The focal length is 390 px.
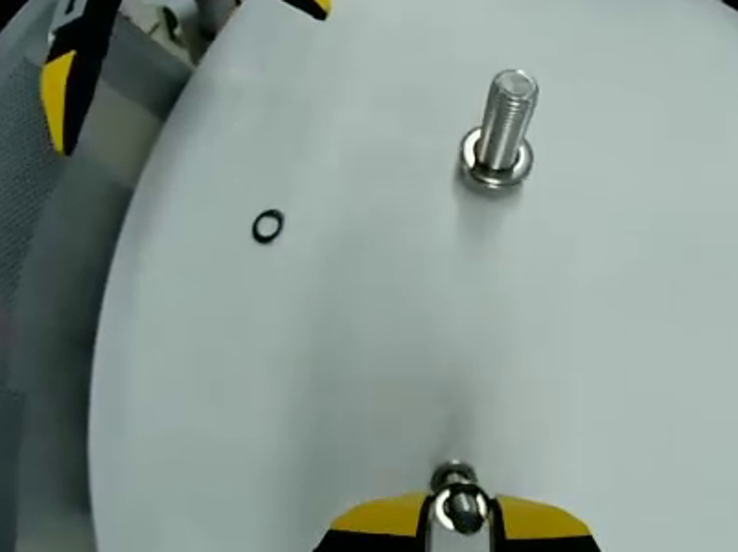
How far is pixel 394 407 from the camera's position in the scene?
0.162m

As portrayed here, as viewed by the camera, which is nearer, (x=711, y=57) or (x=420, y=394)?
(x=420, y=394)

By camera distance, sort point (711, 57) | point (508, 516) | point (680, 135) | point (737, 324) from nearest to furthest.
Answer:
point (508, 516)
point (737, 324)
point (680, 135)
point (711, 57)

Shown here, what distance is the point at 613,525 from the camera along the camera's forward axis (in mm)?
128

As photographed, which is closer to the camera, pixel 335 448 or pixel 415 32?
pixel 335 448

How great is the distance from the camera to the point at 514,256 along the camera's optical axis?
17.5cm

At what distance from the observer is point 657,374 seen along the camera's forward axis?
14.7cm

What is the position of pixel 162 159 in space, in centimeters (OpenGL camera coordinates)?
(-14.2, 8.2, -23.2)

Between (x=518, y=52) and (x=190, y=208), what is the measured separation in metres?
0.227

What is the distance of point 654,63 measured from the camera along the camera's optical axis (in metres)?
0.210

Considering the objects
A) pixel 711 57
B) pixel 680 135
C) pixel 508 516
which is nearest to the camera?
pixel 508 516

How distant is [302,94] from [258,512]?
23.4 centimetres

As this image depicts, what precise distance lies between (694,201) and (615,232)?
0.070 metres

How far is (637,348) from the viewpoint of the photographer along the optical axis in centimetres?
15.2

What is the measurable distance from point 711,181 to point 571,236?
12.3 cm

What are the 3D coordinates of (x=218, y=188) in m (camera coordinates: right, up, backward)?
(-0.089, 0.052, -0.214)

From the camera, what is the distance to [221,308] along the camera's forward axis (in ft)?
0.621

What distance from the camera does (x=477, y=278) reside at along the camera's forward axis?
6.87 inches

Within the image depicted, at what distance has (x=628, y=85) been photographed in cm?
20.3

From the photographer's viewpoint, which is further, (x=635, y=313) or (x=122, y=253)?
(x=122, y=253)

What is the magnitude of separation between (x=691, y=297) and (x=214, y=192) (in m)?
0.271

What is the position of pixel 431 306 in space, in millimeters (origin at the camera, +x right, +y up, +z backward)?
(28, -14, -173)

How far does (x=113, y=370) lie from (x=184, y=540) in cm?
10.3
